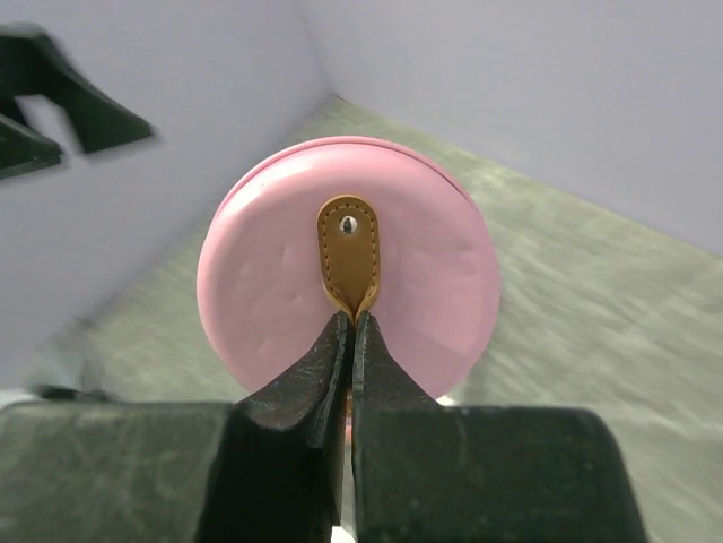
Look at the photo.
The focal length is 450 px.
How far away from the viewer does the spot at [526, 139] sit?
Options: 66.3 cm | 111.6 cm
66.3 cm

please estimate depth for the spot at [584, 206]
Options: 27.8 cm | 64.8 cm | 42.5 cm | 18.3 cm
64.8 cm

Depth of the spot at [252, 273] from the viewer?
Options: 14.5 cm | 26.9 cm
14.5 cm

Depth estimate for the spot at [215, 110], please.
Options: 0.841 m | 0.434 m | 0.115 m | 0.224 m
0.841 m

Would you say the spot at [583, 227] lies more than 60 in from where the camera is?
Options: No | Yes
No

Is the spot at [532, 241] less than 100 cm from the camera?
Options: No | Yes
Yes

